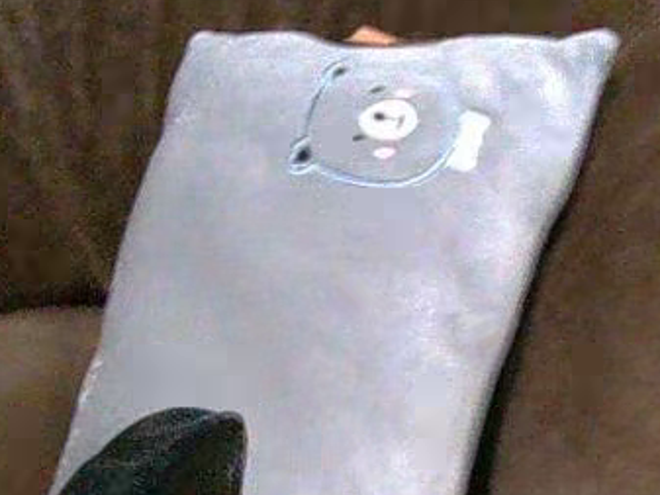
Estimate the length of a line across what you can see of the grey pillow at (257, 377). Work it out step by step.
True span: about 21.2 cm
Edge pixels: (102, 338), (476, 434)
Span in pixels = sqrt((476 - 102)^2 + (434 - 338)^2) = 386 px
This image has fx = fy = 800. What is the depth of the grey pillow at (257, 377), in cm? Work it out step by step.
Distance from the camera = focal length * true span / span in pixels = 800 * 21.2 / 386 = 43.9 cm
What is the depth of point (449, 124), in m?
0.400
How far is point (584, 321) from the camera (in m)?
0.397
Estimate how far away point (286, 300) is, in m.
0.402
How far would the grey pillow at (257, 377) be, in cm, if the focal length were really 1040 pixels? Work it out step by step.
Distance from the camera = focal length * true span / span in pixels = 1040 * 21.2 / 386 = 57.1 cm
